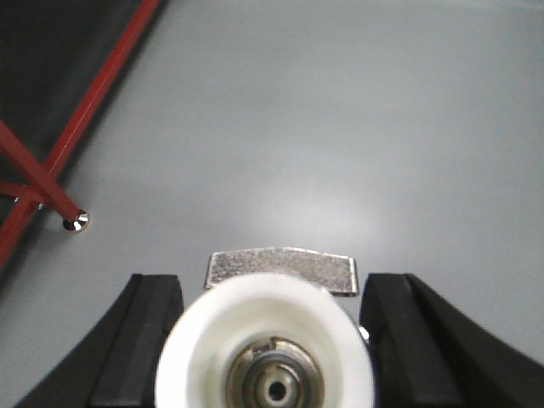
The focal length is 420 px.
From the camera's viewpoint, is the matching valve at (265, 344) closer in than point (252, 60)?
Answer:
Yes
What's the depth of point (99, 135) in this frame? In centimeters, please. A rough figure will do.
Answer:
150
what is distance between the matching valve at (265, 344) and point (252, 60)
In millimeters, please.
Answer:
1599
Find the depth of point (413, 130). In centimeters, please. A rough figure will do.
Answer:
149
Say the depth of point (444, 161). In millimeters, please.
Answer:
1418
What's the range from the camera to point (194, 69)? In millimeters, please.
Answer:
1667
